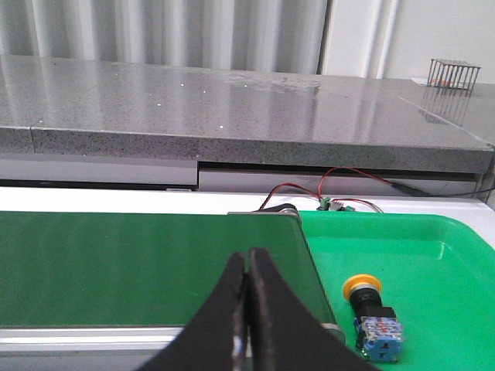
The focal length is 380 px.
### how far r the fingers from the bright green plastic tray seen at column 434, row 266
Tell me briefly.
approx 413 mm

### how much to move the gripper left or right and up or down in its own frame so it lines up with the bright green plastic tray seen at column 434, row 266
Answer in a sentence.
Shift 220 mm to the right and 189 mm down.

